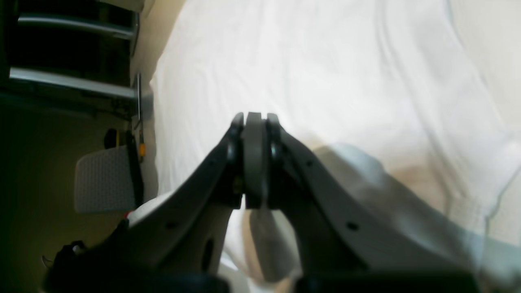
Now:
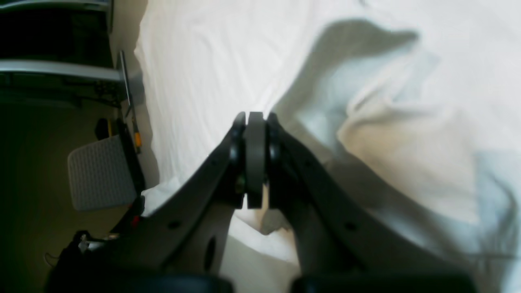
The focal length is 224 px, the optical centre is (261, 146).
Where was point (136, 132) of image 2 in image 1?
[141, 143]
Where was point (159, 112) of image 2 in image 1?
[162, 128]
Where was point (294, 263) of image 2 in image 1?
[234, 238]
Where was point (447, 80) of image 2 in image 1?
[293, 126]
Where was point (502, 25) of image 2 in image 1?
[307, 103]
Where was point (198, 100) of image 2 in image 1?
[190, 122]
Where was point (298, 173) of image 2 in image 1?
on the gripper
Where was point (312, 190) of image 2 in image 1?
on the gripper
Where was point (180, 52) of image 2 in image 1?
[182, 85]
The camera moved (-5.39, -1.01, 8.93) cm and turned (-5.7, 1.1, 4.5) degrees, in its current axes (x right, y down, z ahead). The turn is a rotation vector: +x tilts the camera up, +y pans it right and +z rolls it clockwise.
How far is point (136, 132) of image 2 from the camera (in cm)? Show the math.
In image 1: (141, 143)
Lens distortion: small
Without the rotation = (141, 143) rotated by (5.7, -1.1, -4.5) degrees = (134, 130)
Disparity in x = 134 - 136 = -2 px, too small to triangulate
Estimated depth ≈ 77.5 cm
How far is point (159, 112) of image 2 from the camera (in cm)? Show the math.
In image 1: (162, 128)
Lens distortion: small
Without the rotation = (162, 128) rotated by (5.7, -1.1, -4.5) degrees = (154, 113)
Disparity in x = 154 - 159 = -5 px, too small to triangulate
Estimated depth ≈ 47.2 cm
